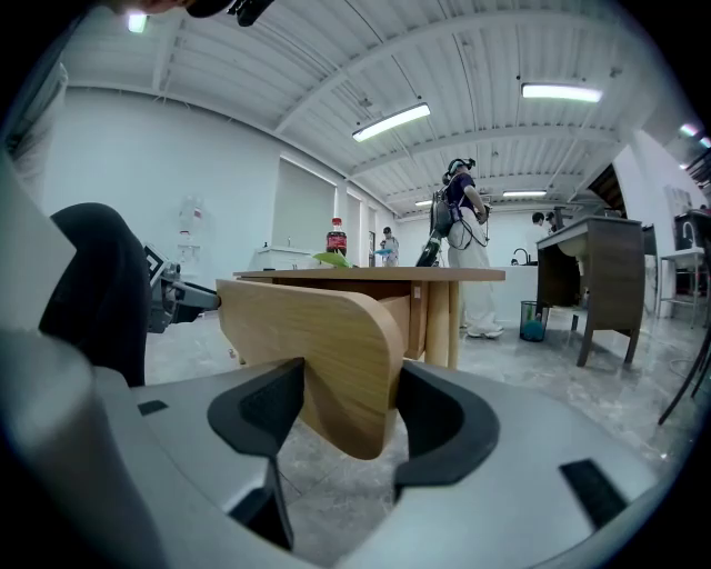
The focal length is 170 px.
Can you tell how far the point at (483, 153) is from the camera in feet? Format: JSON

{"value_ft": 7.8}

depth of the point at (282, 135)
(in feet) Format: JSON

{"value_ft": 7.0}

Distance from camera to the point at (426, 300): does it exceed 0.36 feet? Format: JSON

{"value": true}

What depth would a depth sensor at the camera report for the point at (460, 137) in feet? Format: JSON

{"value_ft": 6.7}

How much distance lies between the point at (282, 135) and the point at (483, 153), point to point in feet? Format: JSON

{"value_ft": 12.3}

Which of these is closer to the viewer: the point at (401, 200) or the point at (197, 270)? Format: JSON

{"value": "point at (197, 270)"}

